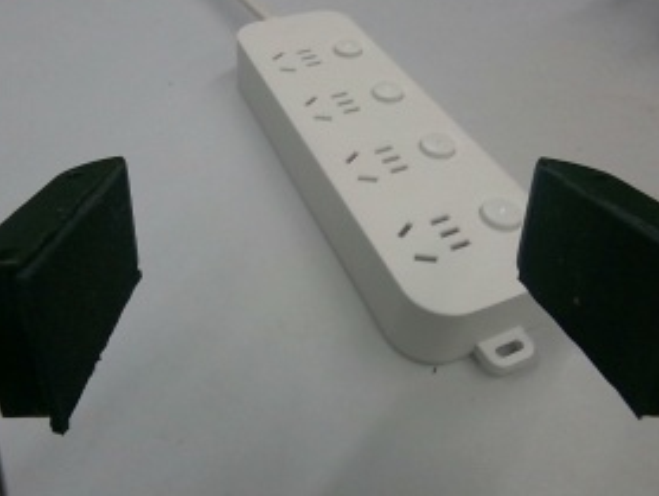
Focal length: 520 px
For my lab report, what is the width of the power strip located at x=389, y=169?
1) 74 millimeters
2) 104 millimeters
1)
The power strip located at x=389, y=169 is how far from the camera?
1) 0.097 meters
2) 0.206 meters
2)
